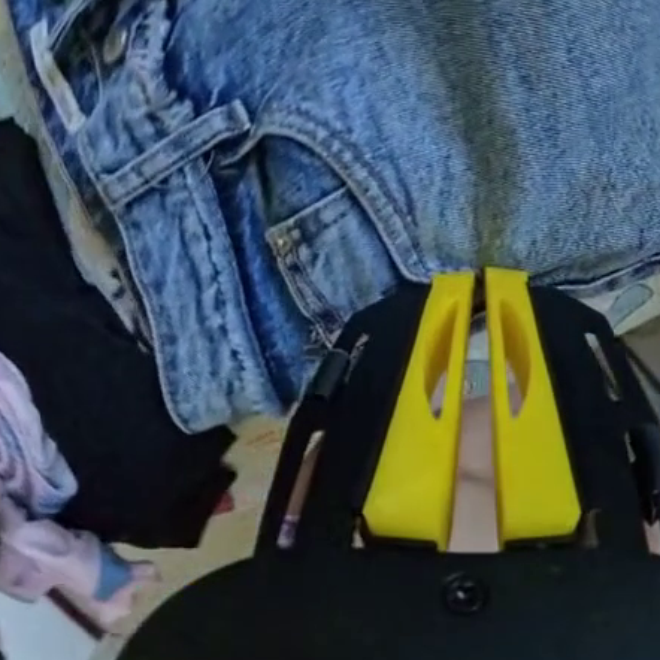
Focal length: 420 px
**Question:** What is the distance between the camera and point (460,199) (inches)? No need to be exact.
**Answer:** 5 inches

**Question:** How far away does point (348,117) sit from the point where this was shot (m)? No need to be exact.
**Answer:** 0.14 meters

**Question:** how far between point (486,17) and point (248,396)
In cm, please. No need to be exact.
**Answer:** 18 centimeters

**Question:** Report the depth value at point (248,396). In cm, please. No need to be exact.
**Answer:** 19 centimeters

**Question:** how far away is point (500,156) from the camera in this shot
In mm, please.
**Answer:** 129 millimeters

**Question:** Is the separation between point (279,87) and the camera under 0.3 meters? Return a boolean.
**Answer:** true

